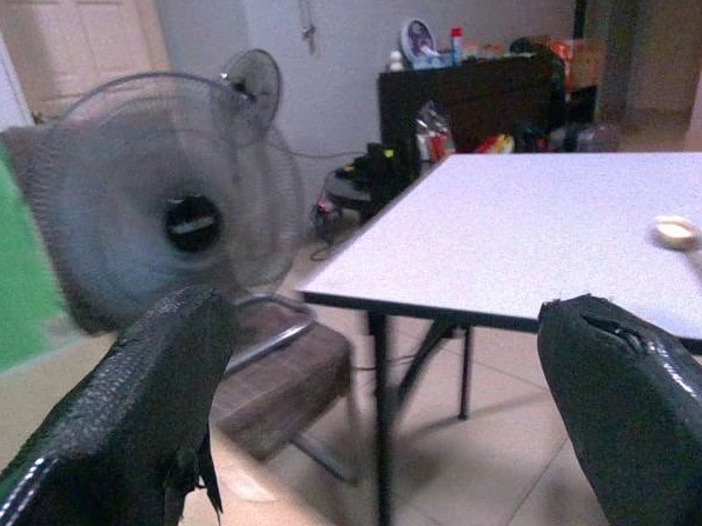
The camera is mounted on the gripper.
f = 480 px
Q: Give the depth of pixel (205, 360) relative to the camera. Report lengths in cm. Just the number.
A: 8.3
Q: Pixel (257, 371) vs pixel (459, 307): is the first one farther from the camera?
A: Yep.
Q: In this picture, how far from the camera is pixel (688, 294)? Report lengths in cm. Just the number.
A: 41.9
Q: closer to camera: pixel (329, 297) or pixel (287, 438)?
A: pixel (329, 297)
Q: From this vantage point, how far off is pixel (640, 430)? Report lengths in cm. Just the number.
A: 6.8
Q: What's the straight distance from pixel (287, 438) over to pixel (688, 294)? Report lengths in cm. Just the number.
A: 65.8
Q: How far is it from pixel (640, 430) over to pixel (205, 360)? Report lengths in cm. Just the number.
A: 6.8
